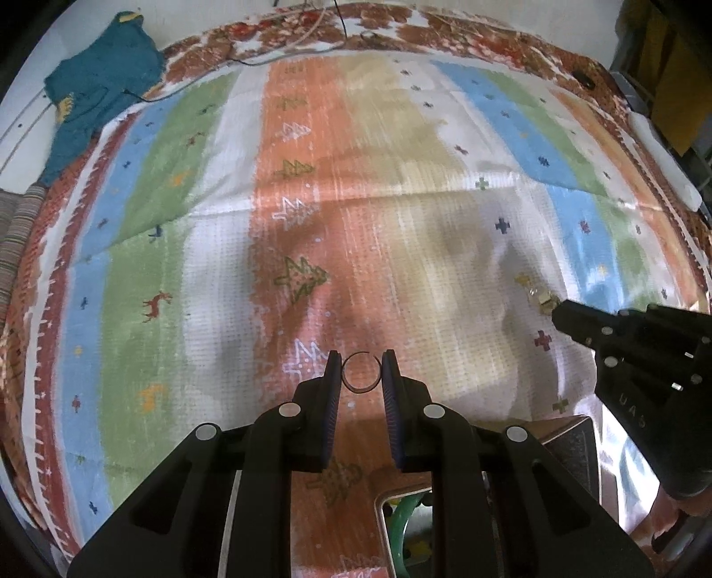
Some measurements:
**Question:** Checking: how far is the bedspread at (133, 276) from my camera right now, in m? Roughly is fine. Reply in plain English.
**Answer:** The camera is 0.20 m from the bedspread at (133, 276).

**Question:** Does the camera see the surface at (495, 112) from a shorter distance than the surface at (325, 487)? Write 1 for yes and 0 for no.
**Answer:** 0

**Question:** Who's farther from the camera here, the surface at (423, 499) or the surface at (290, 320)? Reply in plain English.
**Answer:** Farther: the surface at (290, 320)

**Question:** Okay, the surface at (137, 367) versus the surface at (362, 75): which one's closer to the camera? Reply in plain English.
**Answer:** The surface at (137, 367) is closer to the camera.

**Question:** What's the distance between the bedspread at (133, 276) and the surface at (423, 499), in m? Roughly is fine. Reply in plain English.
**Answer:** About 0.31 m, straight-line.

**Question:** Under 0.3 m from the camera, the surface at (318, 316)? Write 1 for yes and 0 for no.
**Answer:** 1

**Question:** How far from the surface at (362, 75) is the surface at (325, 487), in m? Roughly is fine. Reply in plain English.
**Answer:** I get 0.52 m.

